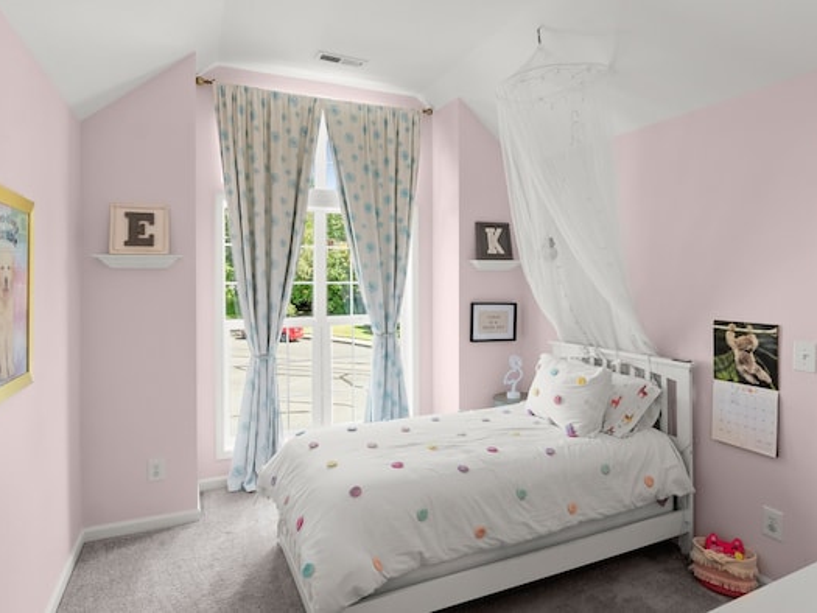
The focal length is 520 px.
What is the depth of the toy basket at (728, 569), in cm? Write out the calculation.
Edge pixels: (689, 566), (758, 566)
Physical span ≈ 32.2 cm
Span in the image = 758 - 689 = 69 px
Distance = focal length · physical span / span in the image = 520 · 32.2 / 69 = 242.7 cm
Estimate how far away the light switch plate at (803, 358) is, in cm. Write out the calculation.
Edge pixels: (805, 341), (805, 372)
Physical span ≈ 14.2 cm
Span in the image = 372 - 341 = 31 px
Distance = focal length · physical span / span in the image = 520 · 14.2 / 31 = 238.2 cm
